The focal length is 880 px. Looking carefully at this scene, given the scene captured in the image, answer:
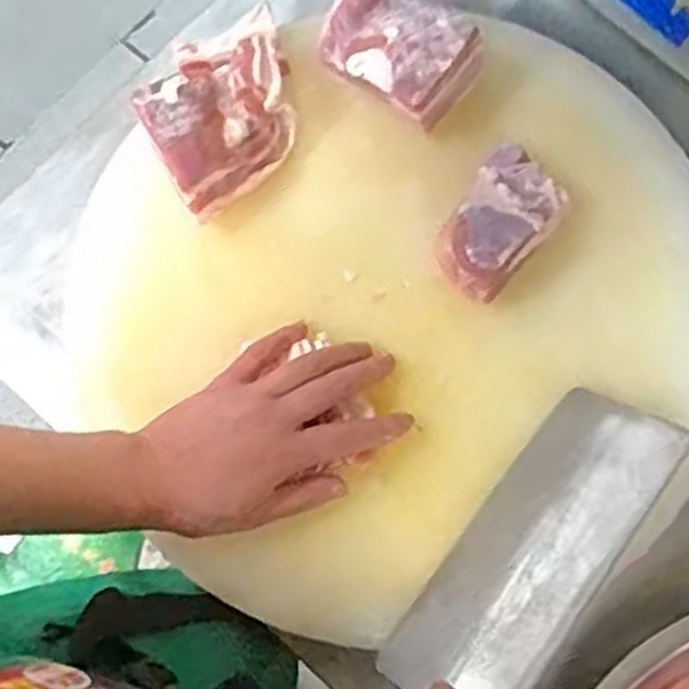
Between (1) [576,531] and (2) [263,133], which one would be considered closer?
(1) [576,531]

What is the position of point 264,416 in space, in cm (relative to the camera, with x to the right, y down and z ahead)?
(-4.9, 4.4, 54.3)

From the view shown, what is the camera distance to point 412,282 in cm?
61.4

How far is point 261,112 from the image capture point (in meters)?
0.61

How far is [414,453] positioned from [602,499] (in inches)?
4.89

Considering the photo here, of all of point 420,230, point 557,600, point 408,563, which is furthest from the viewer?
point 420,230

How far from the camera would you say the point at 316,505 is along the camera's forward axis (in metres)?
0.56

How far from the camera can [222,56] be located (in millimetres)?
625

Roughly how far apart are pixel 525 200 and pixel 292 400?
0.21m

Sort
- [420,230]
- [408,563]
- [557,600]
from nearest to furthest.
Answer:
1. [557,600]
2. [408,563]
3. [420,230]

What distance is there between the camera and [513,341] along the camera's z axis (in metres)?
0.60

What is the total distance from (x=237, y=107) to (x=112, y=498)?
0.28 metres

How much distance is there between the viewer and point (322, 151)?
2.100ft

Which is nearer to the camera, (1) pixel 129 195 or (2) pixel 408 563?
(2) pixel 408 563

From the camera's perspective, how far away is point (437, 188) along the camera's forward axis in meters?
0.63

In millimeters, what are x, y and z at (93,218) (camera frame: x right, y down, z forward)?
(-185, -93, 649)

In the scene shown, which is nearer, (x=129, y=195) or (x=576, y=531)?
(x=576, y=531)

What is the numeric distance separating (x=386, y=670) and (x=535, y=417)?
190 millimetres

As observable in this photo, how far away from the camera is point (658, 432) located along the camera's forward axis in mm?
541

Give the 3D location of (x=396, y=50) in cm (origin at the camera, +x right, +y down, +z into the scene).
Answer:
(3.6, -20.0, 60.5)

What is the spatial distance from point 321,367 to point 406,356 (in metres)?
0.07

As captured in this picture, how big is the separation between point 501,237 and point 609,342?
106 millimetres

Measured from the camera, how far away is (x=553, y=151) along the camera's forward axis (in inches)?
25.22
